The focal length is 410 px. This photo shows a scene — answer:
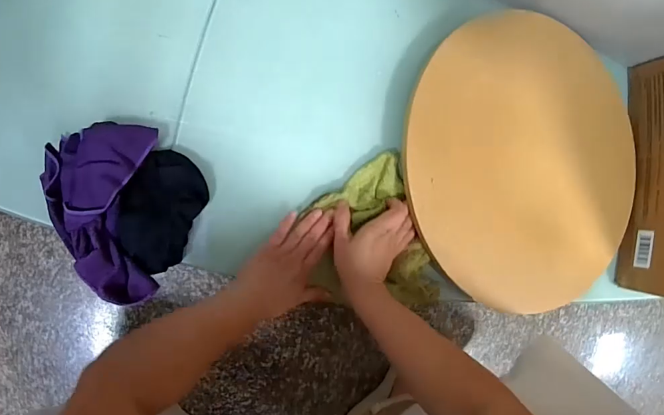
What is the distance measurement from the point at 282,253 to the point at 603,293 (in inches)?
21.20

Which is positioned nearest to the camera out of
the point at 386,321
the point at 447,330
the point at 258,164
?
the point at 386,321

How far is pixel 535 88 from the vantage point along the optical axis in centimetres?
53.7

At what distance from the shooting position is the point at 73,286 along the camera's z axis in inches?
21.24

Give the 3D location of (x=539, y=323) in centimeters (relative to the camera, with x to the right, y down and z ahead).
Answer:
(39.7, 24.3, 71.6)

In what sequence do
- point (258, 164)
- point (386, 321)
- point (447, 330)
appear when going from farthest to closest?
point (447, 330) > point (258, 164) > point (386, 321)

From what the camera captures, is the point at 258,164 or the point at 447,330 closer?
the point at 258,164

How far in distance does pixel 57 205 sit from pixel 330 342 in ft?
1.46

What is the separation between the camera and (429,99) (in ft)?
1.68

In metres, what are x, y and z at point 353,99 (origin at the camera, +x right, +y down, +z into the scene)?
(0.027, -0.142, 0.531)

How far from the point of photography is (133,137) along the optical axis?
0.45 meters

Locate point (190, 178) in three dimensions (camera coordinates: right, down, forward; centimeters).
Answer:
(-17.1, -3.1, 47.4)

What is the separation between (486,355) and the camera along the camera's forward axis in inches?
27.23

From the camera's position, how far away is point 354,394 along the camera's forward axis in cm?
64.3

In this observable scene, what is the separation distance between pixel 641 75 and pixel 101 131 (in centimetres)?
92.9

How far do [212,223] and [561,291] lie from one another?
1.776 feet

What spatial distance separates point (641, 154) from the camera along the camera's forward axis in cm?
61.3

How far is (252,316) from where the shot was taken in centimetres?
42.6

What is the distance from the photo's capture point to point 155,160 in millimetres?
467

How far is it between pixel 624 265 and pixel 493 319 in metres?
0.28

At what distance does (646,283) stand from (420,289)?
446 millimetres

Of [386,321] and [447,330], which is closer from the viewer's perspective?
[386,321]
